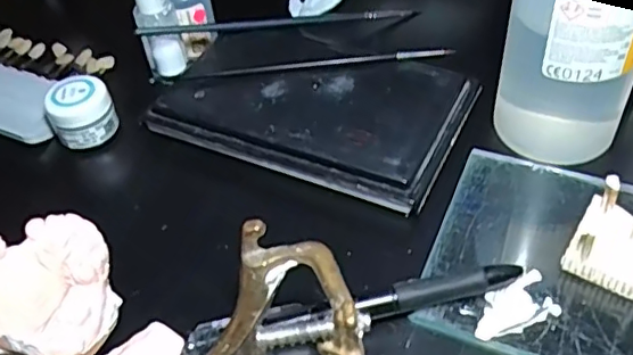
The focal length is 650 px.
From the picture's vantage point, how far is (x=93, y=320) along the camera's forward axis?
0.235 m

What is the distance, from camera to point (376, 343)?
264 mm

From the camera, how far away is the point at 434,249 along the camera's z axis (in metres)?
0.286

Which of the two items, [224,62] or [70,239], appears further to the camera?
[224,62]

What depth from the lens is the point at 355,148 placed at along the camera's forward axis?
0.311 m

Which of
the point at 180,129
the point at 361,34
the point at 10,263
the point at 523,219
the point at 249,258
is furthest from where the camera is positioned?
the point at 361,34

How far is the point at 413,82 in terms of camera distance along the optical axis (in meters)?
0.339

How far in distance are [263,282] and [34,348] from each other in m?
0.082

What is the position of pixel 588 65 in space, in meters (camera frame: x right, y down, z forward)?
(0.113, -0.047, 0.272)

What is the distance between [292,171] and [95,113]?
0.110m

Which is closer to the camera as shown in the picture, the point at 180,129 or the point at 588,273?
the point at 588,273

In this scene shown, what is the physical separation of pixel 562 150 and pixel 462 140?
4.8cm

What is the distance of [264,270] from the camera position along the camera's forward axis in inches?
8.88

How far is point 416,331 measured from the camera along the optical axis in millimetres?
264

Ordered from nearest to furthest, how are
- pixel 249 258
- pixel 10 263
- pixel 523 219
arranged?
pixel 249 258, pixel 10 263, pixel 523 219

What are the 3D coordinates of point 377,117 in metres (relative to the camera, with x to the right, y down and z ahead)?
(0.030, -0.029, 0.323)

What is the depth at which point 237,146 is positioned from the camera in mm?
327

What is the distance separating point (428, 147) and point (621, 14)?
0.099 m

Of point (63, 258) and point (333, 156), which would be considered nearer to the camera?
point (63, 258)

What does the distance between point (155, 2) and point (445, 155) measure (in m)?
0.175

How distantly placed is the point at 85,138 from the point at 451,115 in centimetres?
18.9

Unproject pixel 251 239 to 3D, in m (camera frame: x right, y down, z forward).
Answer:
(-0.023, 0.021, 0.226)

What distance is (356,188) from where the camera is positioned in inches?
11.94
